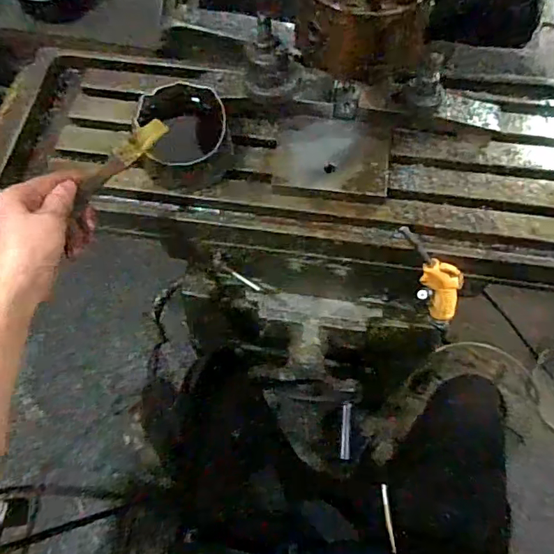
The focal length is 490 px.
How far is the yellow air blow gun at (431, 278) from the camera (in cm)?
57.2
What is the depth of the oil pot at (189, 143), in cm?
56.2
